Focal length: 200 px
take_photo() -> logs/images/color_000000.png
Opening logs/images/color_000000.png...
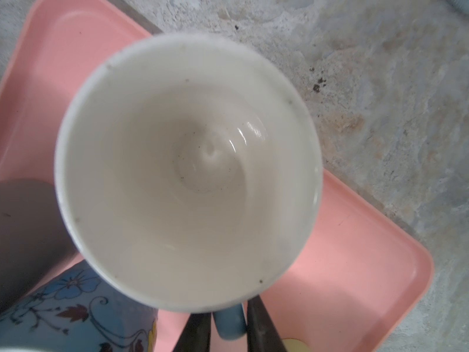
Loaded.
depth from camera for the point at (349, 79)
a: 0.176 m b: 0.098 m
a
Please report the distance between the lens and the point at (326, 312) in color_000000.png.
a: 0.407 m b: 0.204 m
b
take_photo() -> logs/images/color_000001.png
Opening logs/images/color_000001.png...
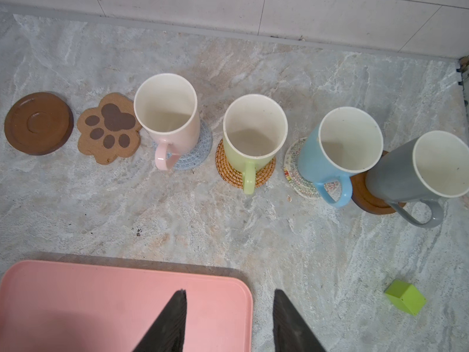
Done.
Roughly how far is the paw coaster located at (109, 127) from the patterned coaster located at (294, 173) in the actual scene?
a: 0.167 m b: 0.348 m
b
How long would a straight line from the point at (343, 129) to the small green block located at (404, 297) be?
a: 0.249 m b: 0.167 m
a
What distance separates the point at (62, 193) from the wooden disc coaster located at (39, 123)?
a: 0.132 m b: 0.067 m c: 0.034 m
a
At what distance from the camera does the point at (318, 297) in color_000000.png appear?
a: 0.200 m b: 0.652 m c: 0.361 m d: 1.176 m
a
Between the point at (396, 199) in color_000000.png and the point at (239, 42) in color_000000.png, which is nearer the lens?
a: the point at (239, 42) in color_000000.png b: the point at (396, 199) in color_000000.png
a
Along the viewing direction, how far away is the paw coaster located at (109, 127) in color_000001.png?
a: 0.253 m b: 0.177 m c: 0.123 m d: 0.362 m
d
